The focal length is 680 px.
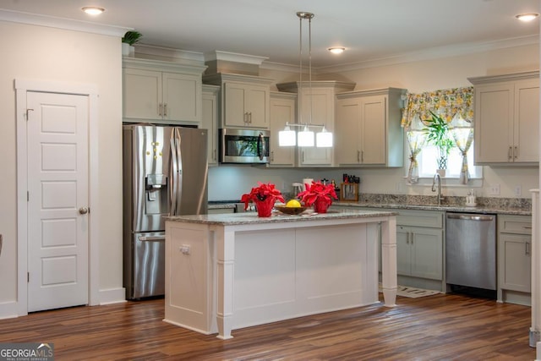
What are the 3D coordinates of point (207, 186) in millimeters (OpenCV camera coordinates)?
(-644, 61, 6941)

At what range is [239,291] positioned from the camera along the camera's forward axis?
5.33m

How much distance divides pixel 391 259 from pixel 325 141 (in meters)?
1.36

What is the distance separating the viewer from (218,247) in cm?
498

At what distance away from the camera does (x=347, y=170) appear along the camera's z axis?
28.4ft

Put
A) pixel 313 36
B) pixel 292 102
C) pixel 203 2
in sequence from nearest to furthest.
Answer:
pixel 203 2, pixel 313 36, pixel 292 102

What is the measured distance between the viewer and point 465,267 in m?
6.72

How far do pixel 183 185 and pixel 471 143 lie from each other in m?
3.12

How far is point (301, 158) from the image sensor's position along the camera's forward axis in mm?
8289

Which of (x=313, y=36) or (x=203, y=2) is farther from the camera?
(x=313, y=36)

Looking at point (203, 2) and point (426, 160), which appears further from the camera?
point (426, 160)

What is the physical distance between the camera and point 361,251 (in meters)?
6.21

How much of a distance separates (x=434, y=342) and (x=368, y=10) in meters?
2.77

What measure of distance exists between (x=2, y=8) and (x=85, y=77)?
36.5 inches

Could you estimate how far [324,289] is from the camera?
5934 millimetres

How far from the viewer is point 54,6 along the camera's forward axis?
18.2 feet

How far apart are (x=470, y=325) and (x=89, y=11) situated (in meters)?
4.07

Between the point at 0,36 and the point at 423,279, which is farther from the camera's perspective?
the point at 423,279

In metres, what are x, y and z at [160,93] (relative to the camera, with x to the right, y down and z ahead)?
(-1.11, -0.88, 6.82)

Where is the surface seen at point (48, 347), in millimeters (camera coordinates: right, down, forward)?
(-1530, 1148, 4680)

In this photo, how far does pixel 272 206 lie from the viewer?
5.46 meters

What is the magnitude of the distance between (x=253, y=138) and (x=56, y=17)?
8.72 ft

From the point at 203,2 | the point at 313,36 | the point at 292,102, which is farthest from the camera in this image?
the point at 292,102
